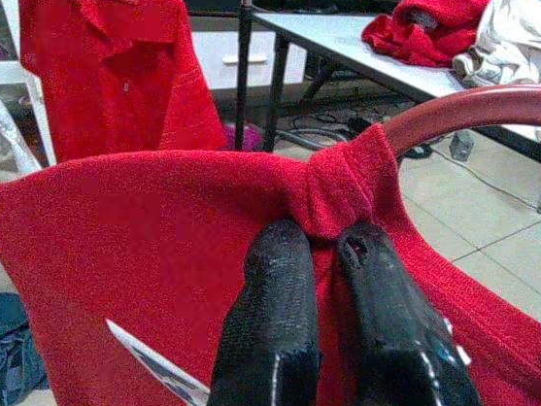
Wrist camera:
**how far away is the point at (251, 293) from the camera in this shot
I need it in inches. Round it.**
Roughly 3 inches.

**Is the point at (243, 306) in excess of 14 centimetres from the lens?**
No.

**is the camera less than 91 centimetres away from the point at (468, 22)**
Yes.

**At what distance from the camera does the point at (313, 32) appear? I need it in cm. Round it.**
Roughly 84 centimetres.

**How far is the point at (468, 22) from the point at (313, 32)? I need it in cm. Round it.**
Roughly 31 centimetres.

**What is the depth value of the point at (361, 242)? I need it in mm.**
Roughly 80 millimetres.

